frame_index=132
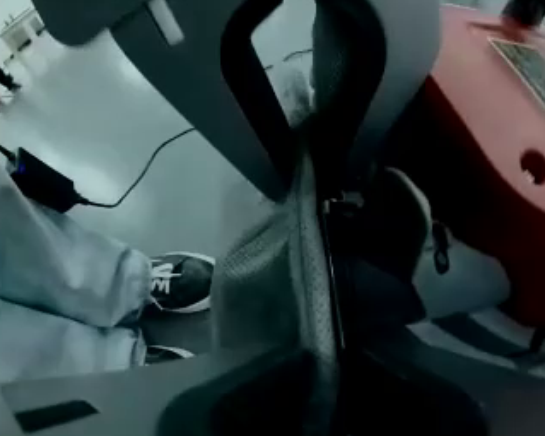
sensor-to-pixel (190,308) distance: 531 millimeters
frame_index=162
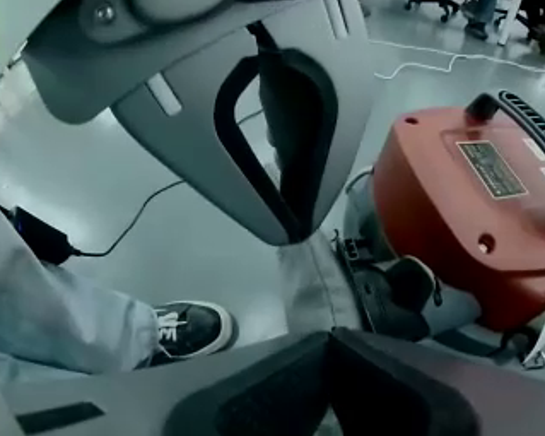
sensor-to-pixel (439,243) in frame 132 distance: 98 millimeters
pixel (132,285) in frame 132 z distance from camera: 507 millimeters
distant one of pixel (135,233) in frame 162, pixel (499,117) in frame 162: Pixel (135,233) in frame 162
